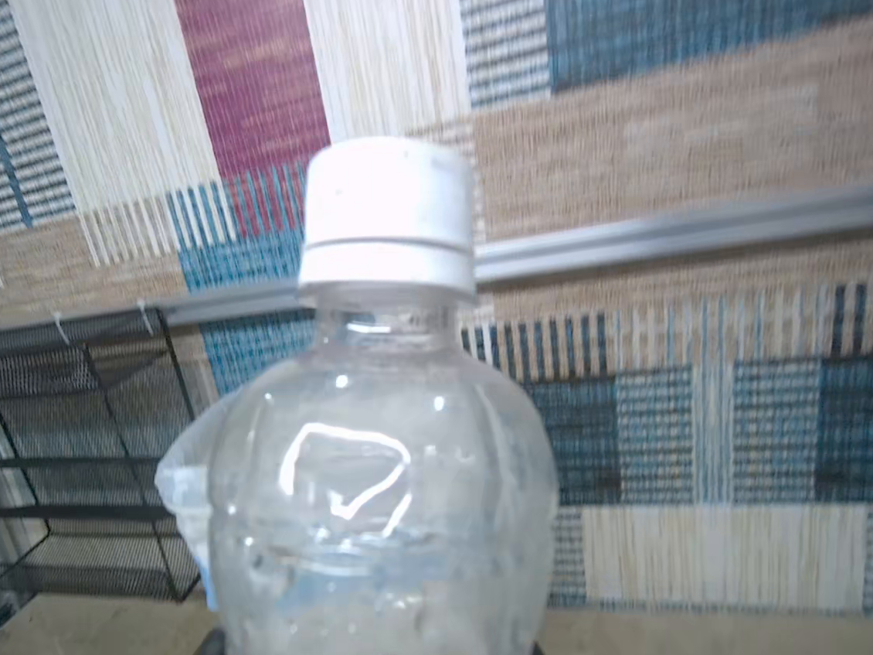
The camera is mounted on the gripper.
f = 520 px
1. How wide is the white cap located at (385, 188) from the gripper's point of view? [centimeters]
Approximately 2.7 cm.
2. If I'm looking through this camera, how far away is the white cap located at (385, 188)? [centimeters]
Approximately 8.1 cm.
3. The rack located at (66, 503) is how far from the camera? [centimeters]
Approximately 77.8 cm.
